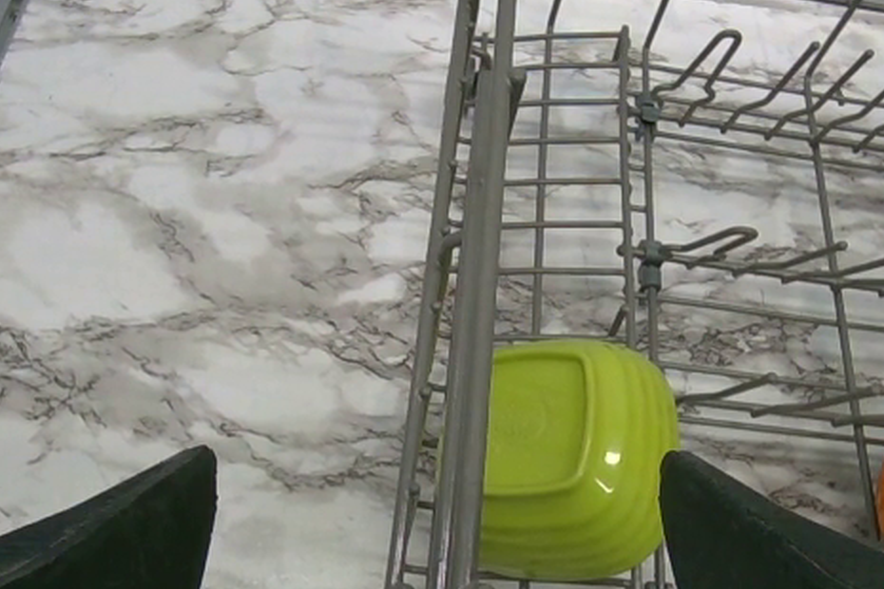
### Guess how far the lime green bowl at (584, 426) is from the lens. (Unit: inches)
About 10.7 inches.

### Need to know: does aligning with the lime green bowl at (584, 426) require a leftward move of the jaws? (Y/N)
N.

